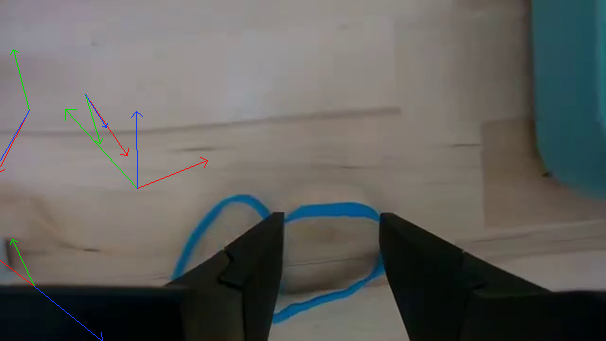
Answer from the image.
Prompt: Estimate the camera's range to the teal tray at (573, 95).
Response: The teal tray at (573, 95) sits about 9.4 centimeters away.

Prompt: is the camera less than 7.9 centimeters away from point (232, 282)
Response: Yes.

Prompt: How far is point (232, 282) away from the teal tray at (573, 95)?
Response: About 11.2 centimeters.

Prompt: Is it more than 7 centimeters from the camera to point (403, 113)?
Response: Yes.

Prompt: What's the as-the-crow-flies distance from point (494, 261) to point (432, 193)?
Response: 3.9 centimeters or so.

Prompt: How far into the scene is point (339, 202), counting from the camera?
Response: It's about 12.7 centimeters away.

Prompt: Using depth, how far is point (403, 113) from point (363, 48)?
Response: That's roughly 3.0 centimeters.

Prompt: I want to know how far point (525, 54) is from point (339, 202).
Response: My estimate is 9.3 centimeters.

